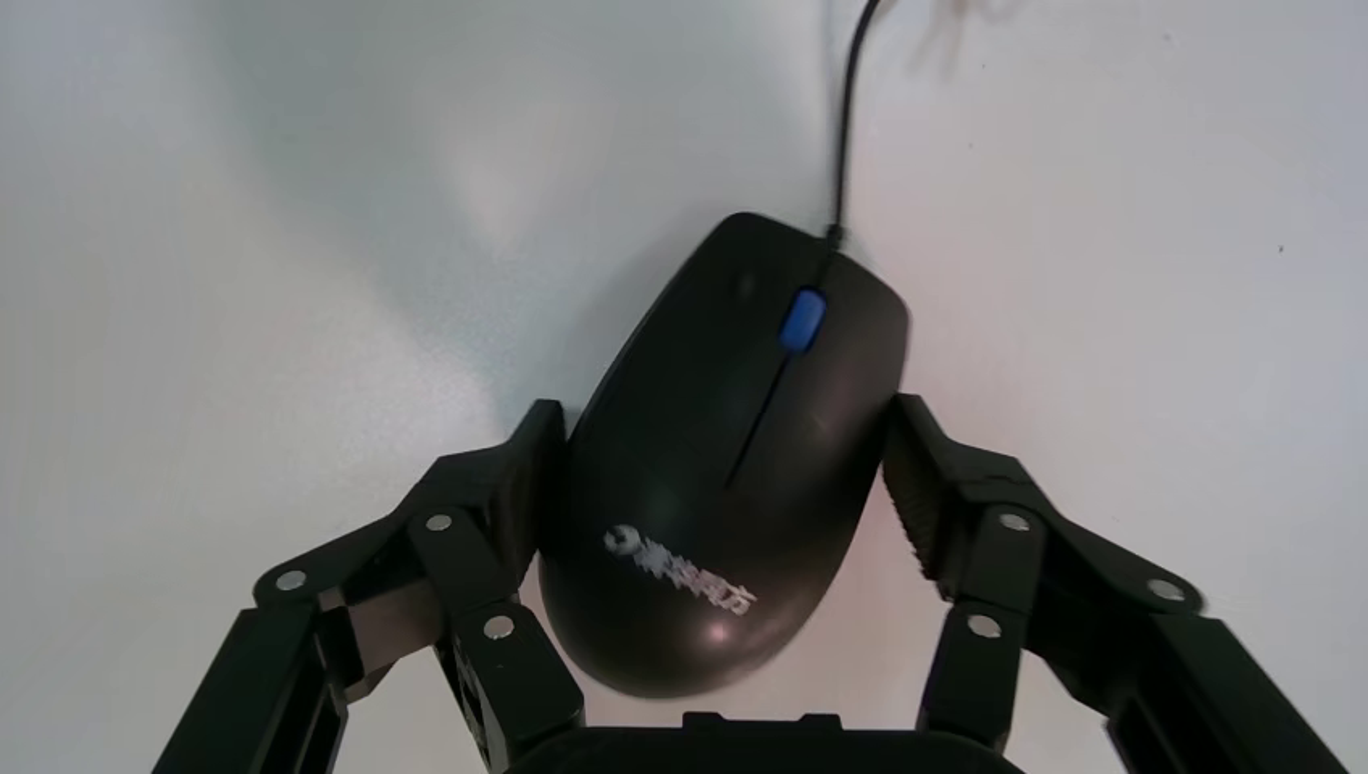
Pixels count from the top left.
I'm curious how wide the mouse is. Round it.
6 centimetres
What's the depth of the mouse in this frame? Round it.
13 centimetres
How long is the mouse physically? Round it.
10 centimetres
